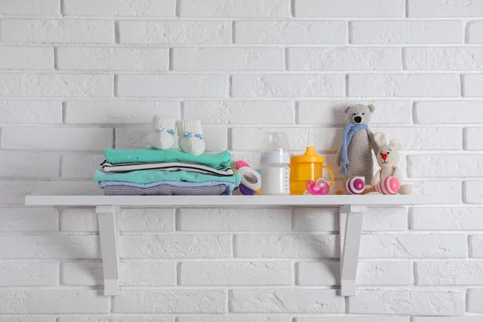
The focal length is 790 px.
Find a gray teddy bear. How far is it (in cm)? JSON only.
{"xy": [357, 144], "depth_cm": 206.3}
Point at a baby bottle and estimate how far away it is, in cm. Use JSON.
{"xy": [275, 165], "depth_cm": 196.4}
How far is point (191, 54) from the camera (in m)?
2.14
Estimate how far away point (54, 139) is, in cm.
211.9
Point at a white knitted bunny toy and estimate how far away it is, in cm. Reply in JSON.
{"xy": [389, 162], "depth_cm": 202.5}
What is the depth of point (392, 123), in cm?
213.3
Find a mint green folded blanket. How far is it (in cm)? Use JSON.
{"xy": [163, 176], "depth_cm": 191.5}
